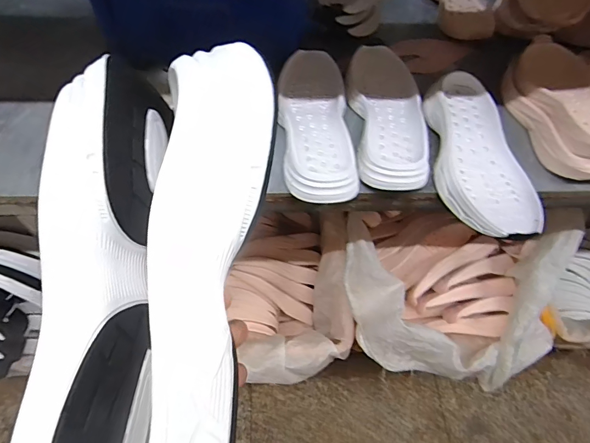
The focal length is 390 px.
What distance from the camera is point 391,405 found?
1.281m

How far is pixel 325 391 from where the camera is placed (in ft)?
4.280

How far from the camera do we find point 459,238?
38.32 inches

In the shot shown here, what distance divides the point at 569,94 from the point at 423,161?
0.878 ft

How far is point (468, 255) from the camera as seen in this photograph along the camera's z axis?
907mm

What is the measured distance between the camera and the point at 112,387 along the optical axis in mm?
201

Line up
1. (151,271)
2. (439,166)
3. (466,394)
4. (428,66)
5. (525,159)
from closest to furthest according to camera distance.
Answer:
(151,271) → (439,166) → (525,159) → (428,66) → (466,394)

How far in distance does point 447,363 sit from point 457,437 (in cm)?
60.8

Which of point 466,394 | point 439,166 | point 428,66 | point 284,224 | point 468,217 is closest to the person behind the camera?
point 468,217

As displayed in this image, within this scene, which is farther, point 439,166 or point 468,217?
point 439,166

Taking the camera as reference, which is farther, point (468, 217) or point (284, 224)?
point (284, 224)

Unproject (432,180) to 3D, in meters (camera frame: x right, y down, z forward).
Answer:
(0.197, -0.059, 0.564)

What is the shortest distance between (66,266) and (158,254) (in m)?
0.069

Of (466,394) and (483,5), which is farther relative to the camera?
(466,394)

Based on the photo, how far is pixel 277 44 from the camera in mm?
683

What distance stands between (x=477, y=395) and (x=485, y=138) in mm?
1067

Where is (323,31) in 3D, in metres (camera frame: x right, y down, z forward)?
(0.053, -0.349, 0.726)

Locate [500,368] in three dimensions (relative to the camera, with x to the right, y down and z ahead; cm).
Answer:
(43.1, 30.8, 82.3)

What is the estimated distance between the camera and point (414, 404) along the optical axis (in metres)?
1.285

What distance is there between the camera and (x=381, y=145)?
0.561 m

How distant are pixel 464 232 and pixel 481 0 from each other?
51.0 centimetres

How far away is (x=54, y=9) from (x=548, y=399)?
1.731 meters

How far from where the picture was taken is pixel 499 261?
91.5 centimetres
